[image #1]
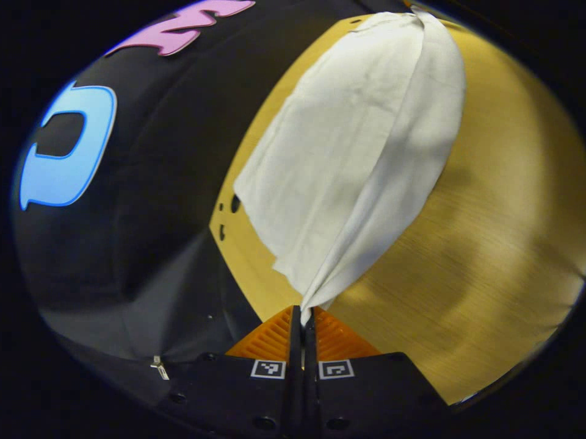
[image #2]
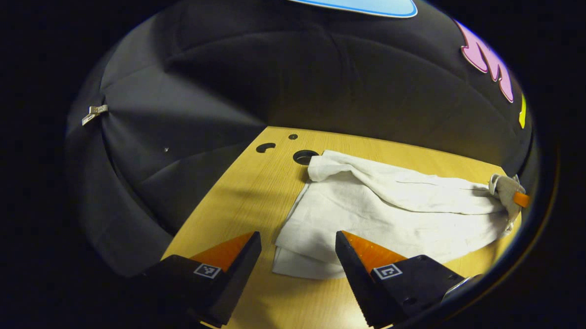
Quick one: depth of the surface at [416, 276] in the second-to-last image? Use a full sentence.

The surface at [416, 276] in the second-to-last image appears at a camera distance of 15.3 cm.

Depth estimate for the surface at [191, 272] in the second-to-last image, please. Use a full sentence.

The range from the camera to the surface at [191, 272] in the second-to-last image is 51.5 cm.

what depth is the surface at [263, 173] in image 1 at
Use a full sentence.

The distance from the camera to the surface at [263, 173] in image 1 comes out to 36.0 cm.

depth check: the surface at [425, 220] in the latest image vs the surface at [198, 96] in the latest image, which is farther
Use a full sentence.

Of the surface at [425, 220] in the latest image and the surface at [198, 96] in the latest image, the more distant from the viewpoint is the surface at [198, 96] in the latest image.

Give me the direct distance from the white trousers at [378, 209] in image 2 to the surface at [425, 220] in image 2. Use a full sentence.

The estimated distance from the surface at [425, 220] in image 2 to the white trousers at [378, 209] in image 2 is 8.4 cm.

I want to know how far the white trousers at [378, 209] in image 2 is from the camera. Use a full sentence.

In camera coordinates, the white trousers at [378, 209] in image 2 has a depth of 18.8 cm.

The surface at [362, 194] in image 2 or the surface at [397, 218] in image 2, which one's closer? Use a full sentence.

Comparing the surface at [397, 218] in image 2 and the surface at [362, 194] in image 2, the smaller distance from the camera belongs to the surface at [397, 218] in image 2.

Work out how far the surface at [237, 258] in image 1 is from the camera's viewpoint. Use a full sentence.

From where the picture was taken, the surface at [237, 258] in image 1 is about 40.7 cm away.

